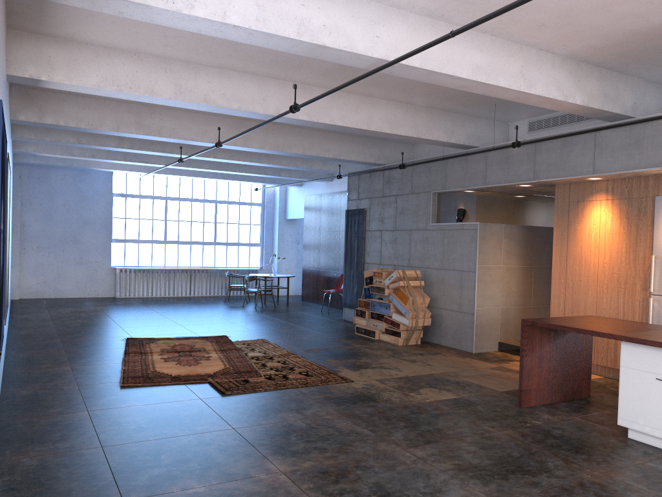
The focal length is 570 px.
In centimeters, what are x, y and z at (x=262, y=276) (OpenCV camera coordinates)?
(-257, 41, 1580)

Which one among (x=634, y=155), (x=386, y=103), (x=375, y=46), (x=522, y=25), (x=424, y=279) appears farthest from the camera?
(x=424, y=279)

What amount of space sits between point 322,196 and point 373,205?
4492 mm

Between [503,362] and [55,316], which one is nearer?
[503,362]

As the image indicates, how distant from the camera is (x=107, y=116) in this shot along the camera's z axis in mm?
9477

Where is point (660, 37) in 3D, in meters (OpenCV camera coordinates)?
(3.19, -2.33, 5.99)

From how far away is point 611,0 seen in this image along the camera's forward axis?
515cm

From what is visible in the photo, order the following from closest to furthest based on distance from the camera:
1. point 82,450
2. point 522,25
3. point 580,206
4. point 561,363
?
point 82,450 → point 522,25 → point 561,363 → point 580,206

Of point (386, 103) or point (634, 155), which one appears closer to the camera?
point (634, 155)

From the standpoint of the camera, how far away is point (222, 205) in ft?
59.6

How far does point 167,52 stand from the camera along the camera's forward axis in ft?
22.8

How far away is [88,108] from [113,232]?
787 cm

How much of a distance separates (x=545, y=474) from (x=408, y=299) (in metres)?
5.56

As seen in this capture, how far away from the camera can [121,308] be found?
13914 millimetres

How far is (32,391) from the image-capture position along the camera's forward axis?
6240 millimetres

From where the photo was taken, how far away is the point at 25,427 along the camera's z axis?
199 inches

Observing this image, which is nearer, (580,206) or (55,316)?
(580,206)

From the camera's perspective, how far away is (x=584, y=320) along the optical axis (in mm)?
6232

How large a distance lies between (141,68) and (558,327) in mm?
5729

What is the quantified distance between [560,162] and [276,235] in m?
12.1

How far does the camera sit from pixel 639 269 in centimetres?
742

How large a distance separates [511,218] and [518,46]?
412 cm

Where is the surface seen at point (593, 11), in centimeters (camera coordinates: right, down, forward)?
(224, -235, 538)
